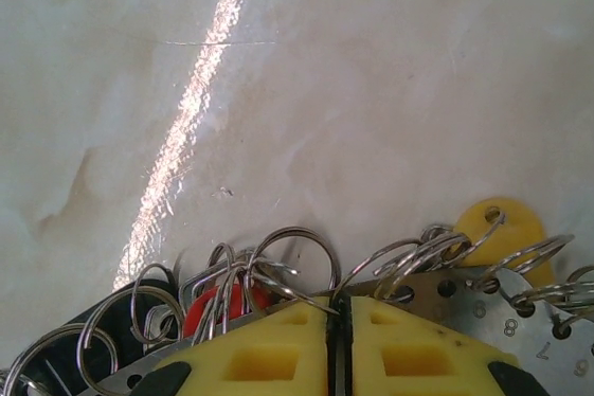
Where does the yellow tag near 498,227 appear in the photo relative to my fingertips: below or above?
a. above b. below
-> a
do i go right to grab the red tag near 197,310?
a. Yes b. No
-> b
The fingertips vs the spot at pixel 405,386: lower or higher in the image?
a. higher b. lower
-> a
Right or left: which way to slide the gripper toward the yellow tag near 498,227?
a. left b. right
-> b
